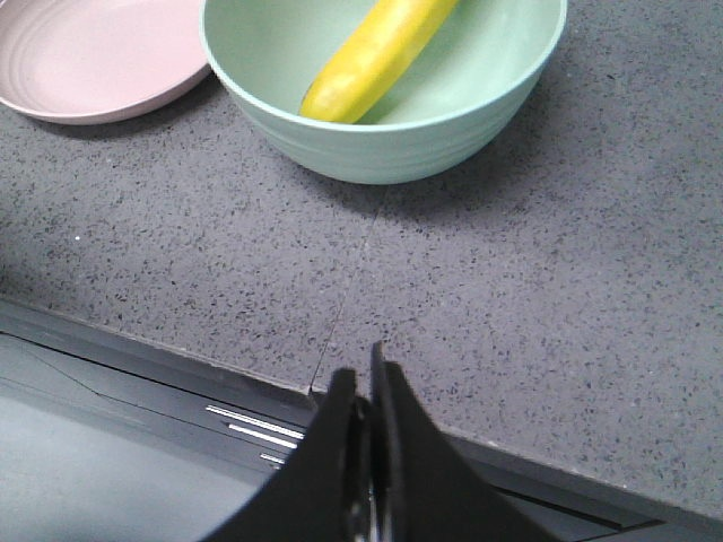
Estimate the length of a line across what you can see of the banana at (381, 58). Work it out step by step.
Actual size ≈ 3.9 cm
Opposite edges: (351, 34), (401, 75)
Apparent size = √((401 - 351)² + (75 - 34)²) = 65 px
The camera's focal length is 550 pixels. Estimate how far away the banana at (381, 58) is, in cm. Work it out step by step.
Distance = focal length · actual size / apparent size = 550 · 3.9 / 65 = 33.0 cm
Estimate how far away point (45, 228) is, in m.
0.355
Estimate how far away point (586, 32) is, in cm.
41.2
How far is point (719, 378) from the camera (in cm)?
28.2
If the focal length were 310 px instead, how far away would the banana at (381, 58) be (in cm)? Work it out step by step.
Distance = focal length · actual size / apparent size = 310 · 3.9 / 65 = 18.6 cm
